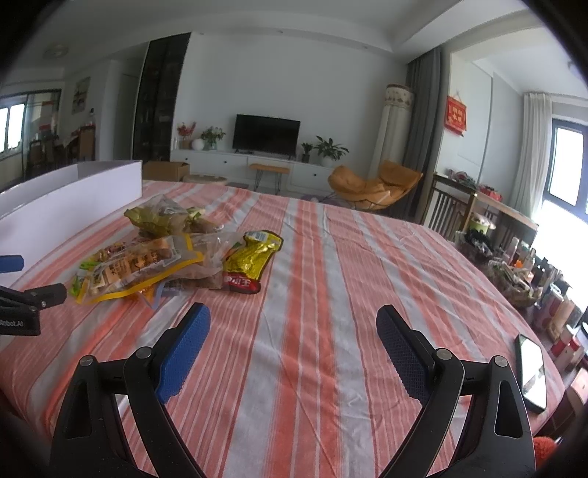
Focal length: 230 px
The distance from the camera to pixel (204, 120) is 261.5 cm.
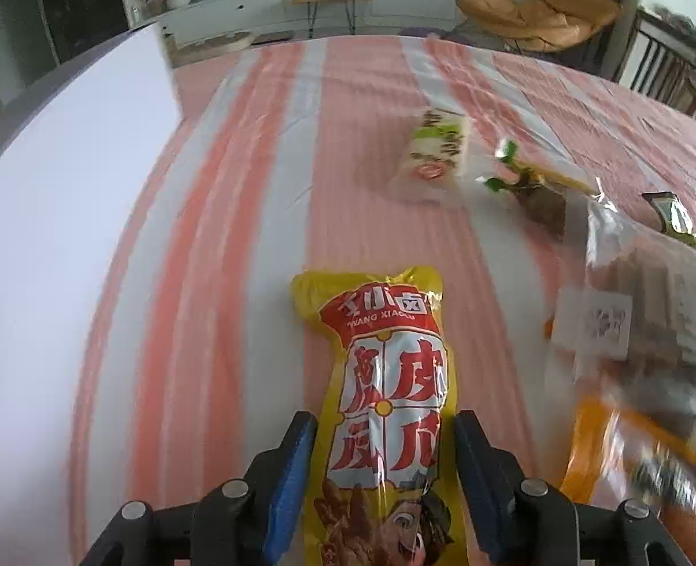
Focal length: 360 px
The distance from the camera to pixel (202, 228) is 18.5 cm.
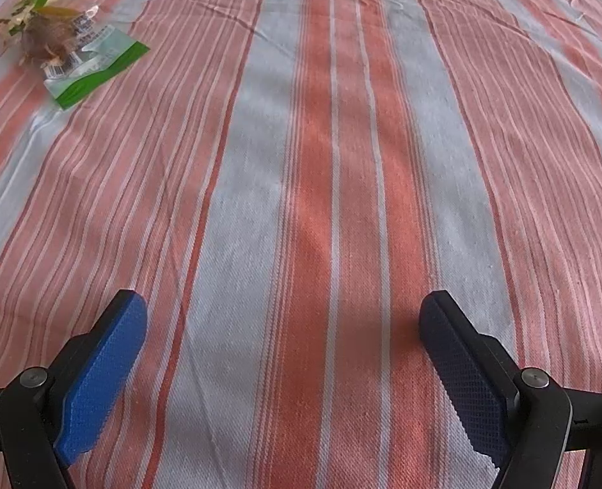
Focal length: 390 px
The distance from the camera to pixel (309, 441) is 9.8 cm.
